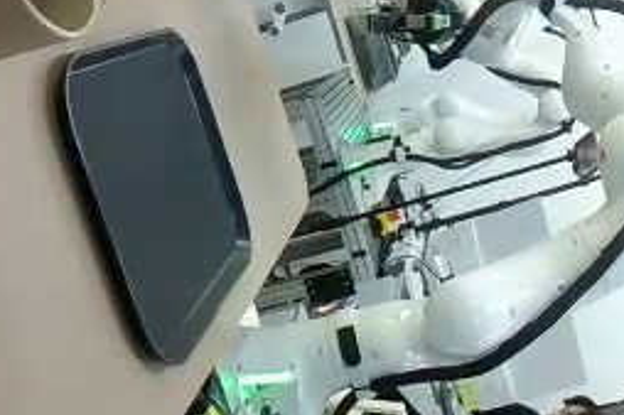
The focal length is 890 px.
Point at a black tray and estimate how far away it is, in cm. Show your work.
Location: (141, 136)
Edges: (109, 45), (206, 328)
Size in pixels = √((206 - 109)² + (328 - 45)²) = 299 px
Real size ≈ 26.3 cm
Depth = focal length × real size / size in pixels = 890 × 26.3 / 299 = 78.3 cm
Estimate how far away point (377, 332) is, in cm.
119.4
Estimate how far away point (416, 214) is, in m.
3.040
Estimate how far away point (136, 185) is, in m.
0.753
